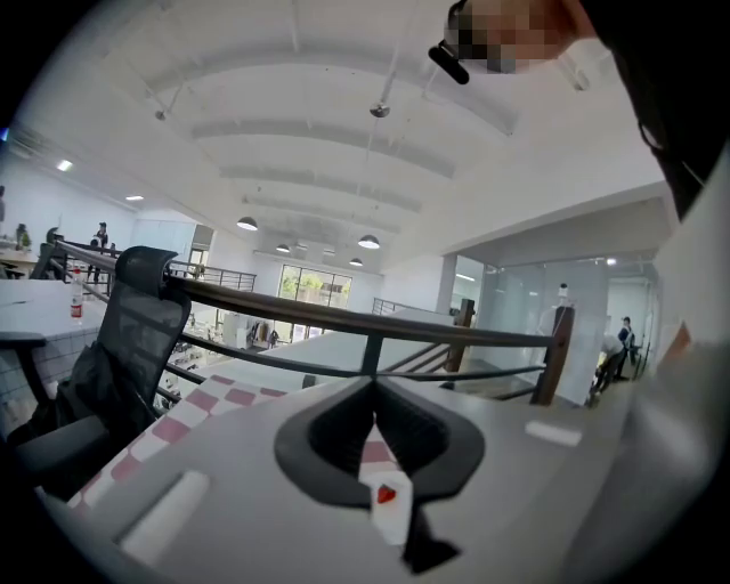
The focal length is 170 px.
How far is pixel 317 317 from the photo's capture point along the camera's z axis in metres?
0.559

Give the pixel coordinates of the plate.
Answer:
(389, 507)

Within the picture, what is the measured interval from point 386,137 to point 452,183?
4.967 feet

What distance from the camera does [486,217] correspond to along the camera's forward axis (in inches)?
78.23

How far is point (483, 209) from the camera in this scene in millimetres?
2051

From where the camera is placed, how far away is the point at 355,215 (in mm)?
4625

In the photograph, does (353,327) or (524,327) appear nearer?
(353,327)

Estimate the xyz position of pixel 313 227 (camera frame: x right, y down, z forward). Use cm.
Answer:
(-175.0, -206.9, 521.5)

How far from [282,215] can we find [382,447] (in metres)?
5.836

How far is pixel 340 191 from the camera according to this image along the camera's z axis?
144.21 inches

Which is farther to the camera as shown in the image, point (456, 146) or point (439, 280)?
point (439, 280)

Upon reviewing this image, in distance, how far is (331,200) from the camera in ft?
13.560

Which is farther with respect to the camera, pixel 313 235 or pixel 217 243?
pixel 313 235

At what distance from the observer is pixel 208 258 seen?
3.684m

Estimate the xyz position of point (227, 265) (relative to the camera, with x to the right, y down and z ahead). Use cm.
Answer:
(-433.0, -82.2, 444.5)

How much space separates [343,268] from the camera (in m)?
5.567

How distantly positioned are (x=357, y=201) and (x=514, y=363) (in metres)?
5.024

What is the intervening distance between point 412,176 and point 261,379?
410.7 centimetres
